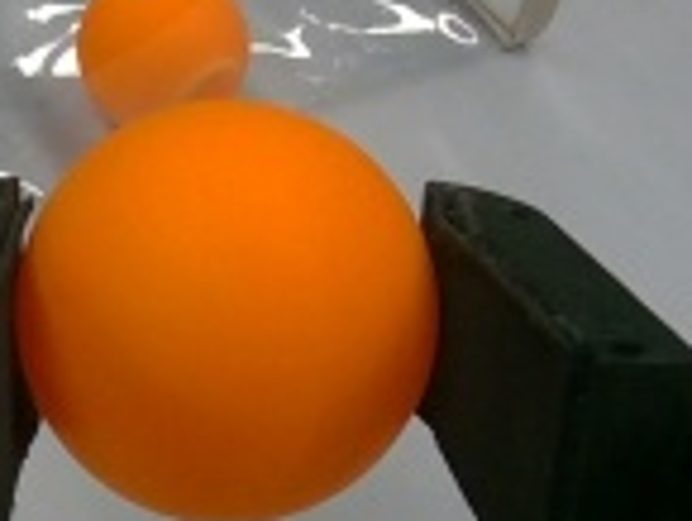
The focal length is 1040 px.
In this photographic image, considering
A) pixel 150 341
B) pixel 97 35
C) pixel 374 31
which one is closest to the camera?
pixel 150 341

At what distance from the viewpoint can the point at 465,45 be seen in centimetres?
29.9

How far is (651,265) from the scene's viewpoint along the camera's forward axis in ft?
0.874

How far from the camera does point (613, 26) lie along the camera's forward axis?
0.319m

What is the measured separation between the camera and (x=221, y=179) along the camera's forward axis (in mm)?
75

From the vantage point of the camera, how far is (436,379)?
92mm

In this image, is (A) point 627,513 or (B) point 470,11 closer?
(A) point 627,513

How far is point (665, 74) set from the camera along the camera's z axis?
0.312 m

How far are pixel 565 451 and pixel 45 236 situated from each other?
4.1 centimetres

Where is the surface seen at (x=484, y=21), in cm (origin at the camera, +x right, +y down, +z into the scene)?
(3.8, -6.8, 30.4)

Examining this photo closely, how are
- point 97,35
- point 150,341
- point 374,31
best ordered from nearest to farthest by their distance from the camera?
1. point 150,341
2. point 97,35
3. point 374,31

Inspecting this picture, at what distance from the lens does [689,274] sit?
0.879 ft

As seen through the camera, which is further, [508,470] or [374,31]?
[374,31]

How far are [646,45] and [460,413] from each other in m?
0.253

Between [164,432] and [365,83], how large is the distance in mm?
214

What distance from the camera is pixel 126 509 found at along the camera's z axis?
195 mm

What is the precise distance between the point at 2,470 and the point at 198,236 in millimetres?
24

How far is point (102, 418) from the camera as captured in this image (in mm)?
76

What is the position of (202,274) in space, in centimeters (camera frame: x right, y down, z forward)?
(-1.0, 0.1, 7.2)

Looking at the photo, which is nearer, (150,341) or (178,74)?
(150,341)

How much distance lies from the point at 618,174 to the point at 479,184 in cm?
3.8

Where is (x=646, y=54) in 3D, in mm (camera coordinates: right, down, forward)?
(83, -59, 315)

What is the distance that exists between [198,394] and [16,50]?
0.207 metres
